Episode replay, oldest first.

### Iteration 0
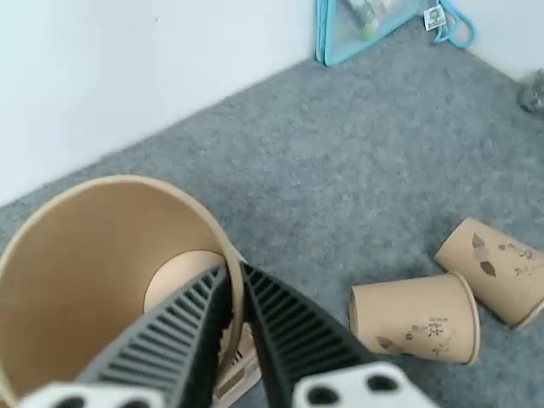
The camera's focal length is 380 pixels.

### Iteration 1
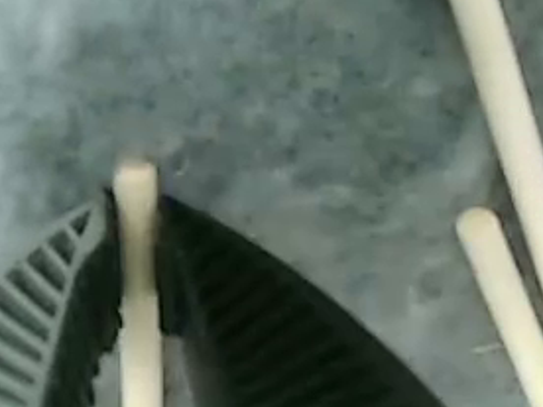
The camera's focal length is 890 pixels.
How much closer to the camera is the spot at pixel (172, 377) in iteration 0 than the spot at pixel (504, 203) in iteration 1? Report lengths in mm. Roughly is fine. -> 43
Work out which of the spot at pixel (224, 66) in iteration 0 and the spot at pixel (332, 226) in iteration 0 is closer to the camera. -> spot at pixel (332, 226) in iteration 0
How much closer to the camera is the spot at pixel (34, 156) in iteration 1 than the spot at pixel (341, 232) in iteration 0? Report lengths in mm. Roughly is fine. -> 269
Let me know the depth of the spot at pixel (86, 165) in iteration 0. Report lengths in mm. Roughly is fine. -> 451
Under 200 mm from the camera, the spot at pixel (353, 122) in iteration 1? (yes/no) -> yes
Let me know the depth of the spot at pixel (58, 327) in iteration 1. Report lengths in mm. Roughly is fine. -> 97
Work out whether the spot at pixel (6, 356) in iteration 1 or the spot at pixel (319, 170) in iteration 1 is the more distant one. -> spot at pixel (319, 170) in iteration 1
